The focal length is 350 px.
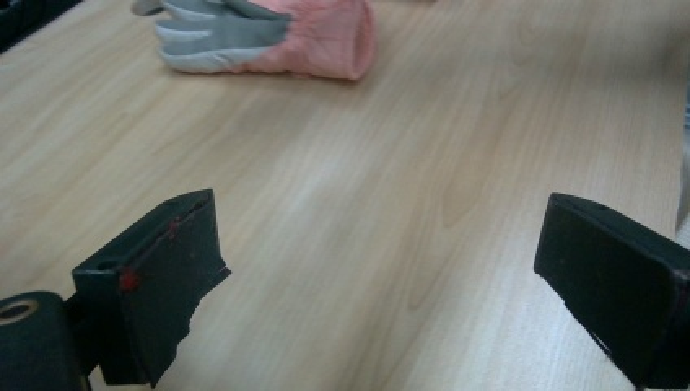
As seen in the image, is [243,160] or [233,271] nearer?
[233,271]

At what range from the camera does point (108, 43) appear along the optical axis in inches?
14.33

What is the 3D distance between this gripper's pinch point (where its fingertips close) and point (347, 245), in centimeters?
11.5

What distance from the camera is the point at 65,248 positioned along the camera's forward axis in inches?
9.35

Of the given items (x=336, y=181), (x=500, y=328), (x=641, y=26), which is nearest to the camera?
(x=500, y=328)

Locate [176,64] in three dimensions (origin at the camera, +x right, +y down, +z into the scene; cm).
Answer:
(-14.9, -11.6, 31.2)

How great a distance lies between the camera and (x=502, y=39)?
322 millimetres

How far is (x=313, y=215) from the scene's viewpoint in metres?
0.24

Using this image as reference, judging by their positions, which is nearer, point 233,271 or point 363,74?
point 233,271

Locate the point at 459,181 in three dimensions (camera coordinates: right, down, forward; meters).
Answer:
(0.081, -0.009, 0.244)

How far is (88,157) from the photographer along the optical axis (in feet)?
0.92

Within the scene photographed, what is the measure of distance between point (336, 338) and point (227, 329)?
6.3 centimetres

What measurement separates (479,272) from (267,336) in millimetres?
128

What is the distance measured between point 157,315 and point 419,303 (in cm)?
16.1

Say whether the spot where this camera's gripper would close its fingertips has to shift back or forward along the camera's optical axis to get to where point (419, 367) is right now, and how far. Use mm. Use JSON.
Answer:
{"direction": "forward", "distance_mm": 72}

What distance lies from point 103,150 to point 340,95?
0.652 ft

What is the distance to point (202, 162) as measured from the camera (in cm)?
26.9

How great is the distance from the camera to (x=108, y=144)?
28.7cm

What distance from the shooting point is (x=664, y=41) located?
30.8 centimetres

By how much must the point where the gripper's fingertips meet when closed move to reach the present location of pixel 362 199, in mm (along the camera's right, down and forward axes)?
(2, -3, 129)

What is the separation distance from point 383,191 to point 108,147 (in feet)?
0.74

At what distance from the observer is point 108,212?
0.822 feet

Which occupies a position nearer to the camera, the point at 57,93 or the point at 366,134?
the point at 366,134

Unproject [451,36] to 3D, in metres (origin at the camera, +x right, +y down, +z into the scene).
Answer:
(0.102, -0.148, 0.329)

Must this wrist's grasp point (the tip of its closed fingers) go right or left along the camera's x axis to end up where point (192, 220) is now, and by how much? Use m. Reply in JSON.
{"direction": "left", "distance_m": 0.045}

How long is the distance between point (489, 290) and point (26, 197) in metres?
0.33

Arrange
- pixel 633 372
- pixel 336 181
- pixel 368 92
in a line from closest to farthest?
pixel 633 372, pixel 336 181, pixel 368 92
